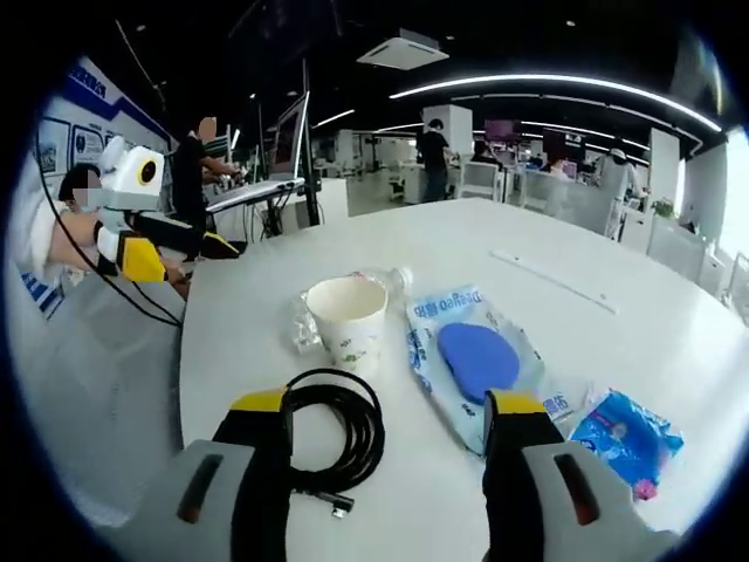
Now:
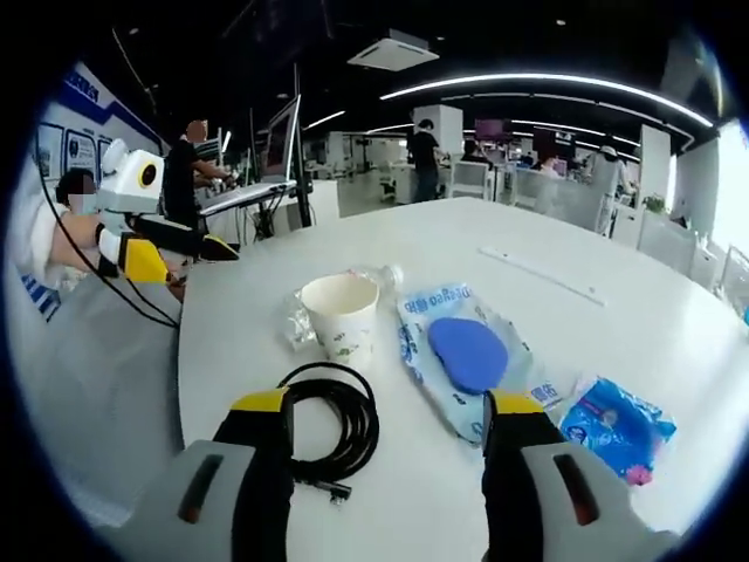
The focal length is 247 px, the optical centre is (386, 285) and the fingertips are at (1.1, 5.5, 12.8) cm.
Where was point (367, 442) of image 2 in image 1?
[372, 452]
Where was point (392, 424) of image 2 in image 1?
[399, 434]
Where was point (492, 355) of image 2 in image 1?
[502, 363]
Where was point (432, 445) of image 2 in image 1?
[440, 458]
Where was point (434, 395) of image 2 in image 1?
[443, 405]
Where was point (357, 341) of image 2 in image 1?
[364, 347]
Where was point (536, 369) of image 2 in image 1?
[548, 379]
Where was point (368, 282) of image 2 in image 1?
[376, 287]
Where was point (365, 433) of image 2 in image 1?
[370, 443]
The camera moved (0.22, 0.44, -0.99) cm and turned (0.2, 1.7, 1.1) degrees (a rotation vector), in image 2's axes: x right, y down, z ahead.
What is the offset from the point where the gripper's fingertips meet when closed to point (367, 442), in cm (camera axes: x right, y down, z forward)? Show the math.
Same point in image 1: (372, 452)
Lens distortion: too large to triangulate
Depth ≈ 15.7 cm
Right of the camera ≈ -1.4 cm
Down from the camera ≈ 11.8 cm
Offset = (right, down, depth) − fingertips = (-1.4, 11.8, 15.7) − (1.1, 5.5, 12.8) = (-2.5, 6.3, 2.9) cm
Between the fingers? no
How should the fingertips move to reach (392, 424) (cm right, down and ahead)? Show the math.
Same point in image 1: (399, 434)
Lens distortion: too large to triangulate
Depth ≈ 18.3 cm
Right of the camera ≈ 0.5 cm
Down from the camera ≈ 11.7 cm
Offset = (right, down, depth) − fingertips = (0.5, 11.7, 18.3) − (1.1, 5.5, 12.8) = (-0.6, 6.2, 5.5) cm
Between the fingers? no
